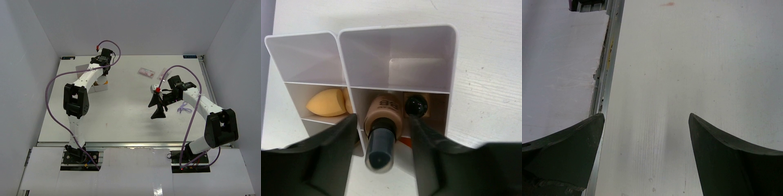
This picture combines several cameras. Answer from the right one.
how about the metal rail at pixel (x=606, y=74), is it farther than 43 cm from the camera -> No
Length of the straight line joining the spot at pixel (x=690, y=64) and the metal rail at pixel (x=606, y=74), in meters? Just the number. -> 0.174
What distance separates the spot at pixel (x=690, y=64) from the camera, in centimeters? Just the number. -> 29.3
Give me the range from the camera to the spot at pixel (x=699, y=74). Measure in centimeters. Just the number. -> 28.4
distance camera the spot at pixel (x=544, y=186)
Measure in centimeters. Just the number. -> 7.1
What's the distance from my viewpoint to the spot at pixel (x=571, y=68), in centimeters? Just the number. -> 35.9
